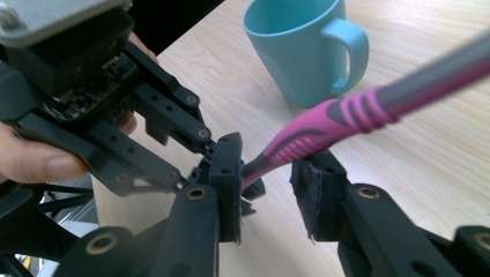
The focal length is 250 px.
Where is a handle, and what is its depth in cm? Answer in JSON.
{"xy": [341, 31], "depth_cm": 17.8}
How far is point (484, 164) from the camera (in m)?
0.178
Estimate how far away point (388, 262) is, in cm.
4.6
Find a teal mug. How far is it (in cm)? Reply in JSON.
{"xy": [302, 34], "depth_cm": 18.9}
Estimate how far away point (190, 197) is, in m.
0.068
